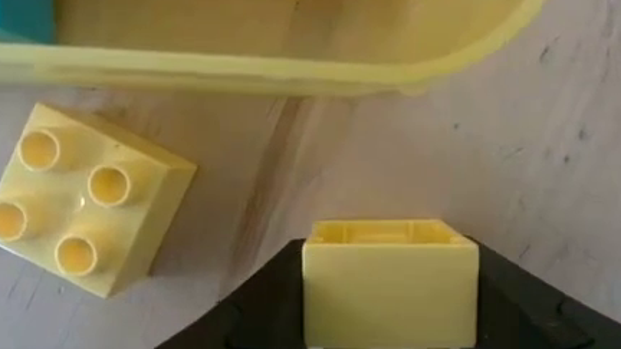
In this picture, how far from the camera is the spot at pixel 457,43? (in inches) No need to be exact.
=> 4 in
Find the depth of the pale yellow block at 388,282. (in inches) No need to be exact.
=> 3 in
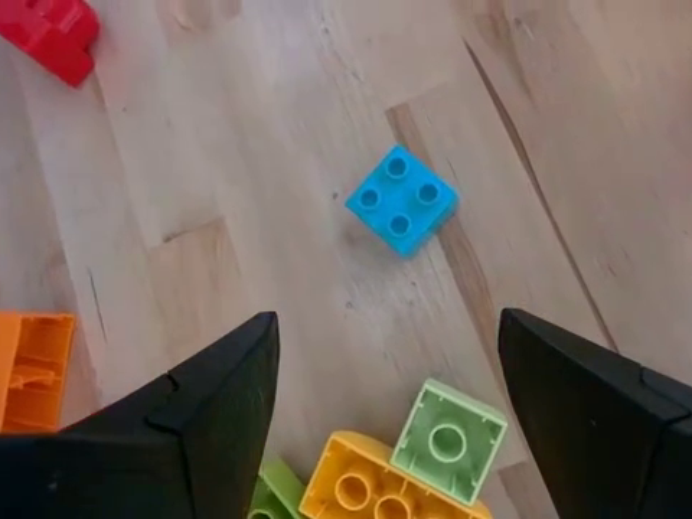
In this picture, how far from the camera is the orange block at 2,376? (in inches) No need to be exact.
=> 8 in
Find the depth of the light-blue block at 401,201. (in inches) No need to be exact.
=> 7 in
